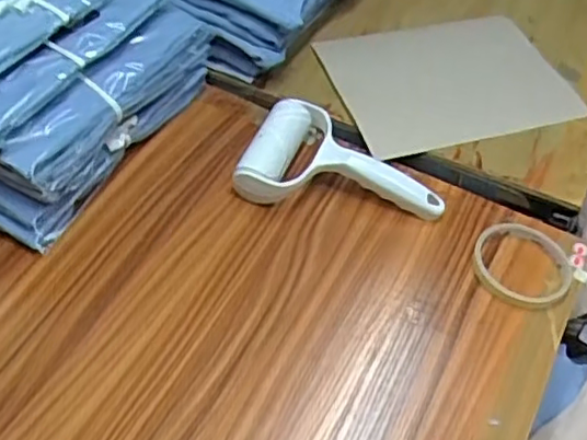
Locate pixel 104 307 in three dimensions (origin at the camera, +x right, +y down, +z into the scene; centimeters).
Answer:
(-15.6, 7.2, 58.9)

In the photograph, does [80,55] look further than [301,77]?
No

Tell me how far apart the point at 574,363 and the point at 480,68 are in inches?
17.15

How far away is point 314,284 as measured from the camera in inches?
23.98

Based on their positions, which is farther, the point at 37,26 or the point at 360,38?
the point at 360,38

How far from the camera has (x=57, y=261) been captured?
60.5 centimetres

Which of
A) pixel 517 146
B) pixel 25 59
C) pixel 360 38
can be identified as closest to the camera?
pixel 25 59

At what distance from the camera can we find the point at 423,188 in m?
0.656

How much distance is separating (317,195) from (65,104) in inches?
9.36

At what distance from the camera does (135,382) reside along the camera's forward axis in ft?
1.789

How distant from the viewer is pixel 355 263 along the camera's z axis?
62.6 cm

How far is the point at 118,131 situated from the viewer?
0.660 meters

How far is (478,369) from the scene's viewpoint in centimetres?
56.4

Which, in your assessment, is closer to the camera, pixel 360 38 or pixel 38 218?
pixel 38 218

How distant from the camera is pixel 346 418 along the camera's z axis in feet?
1.744

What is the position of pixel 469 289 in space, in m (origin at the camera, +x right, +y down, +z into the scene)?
(0.155, 0.062, 0.612)

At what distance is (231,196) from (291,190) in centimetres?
6.4

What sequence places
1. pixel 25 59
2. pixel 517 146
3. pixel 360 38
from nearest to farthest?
pixel 25 59 → pixel 517 146 → pixel 360 38

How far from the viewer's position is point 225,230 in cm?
64.8

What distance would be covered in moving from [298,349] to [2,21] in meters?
0.367

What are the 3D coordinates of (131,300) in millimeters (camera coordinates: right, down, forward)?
(-135, 67, 595)

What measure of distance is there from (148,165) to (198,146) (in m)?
0.054

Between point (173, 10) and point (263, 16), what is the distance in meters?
0.089
